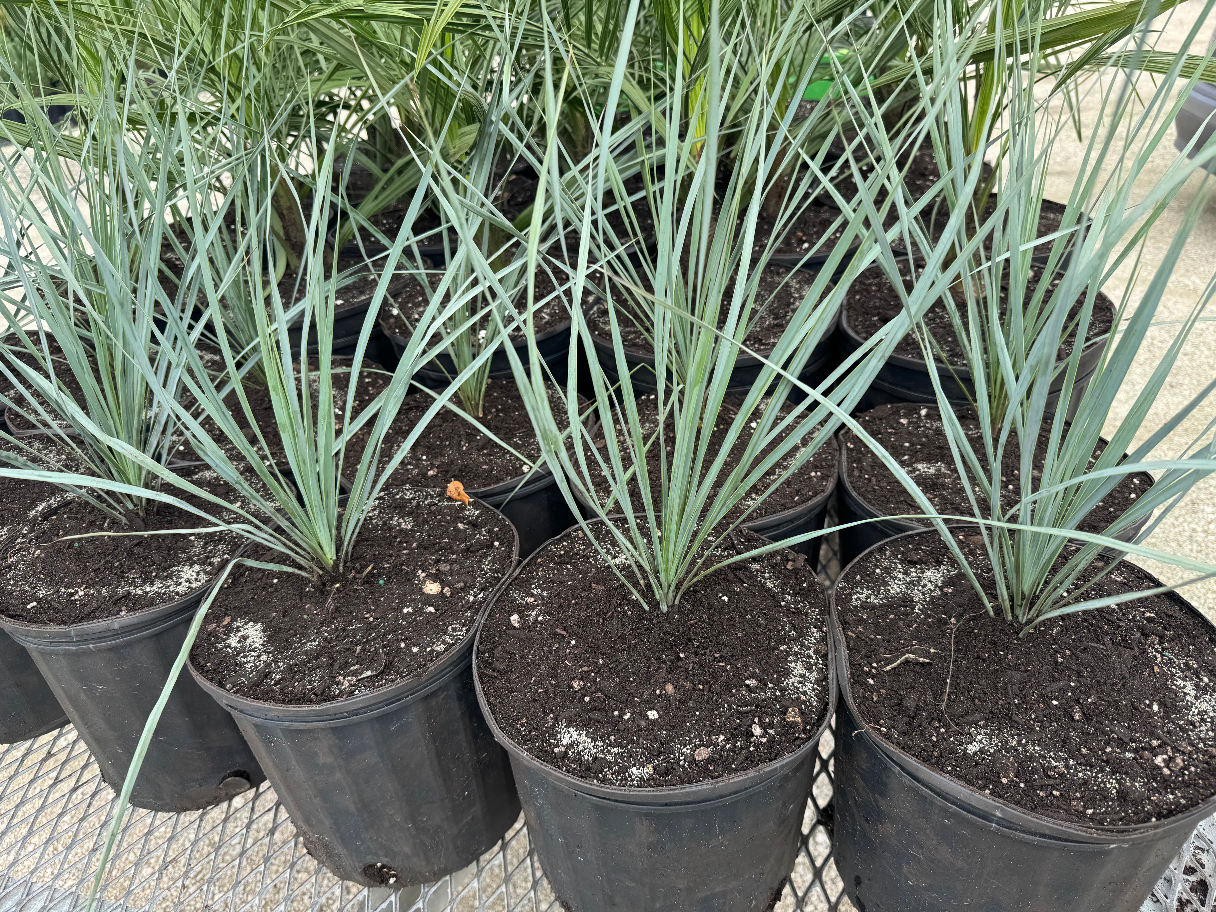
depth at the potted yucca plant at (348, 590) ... 86 cm
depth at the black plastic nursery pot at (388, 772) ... 82 cm
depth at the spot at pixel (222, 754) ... 98 cm
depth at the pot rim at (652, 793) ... 70 cm
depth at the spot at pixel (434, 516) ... 95 cm
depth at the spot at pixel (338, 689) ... 78 cm
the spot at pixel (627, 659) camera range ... 79 cm
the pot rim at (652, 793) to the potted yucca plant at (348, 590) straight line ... 32 cm
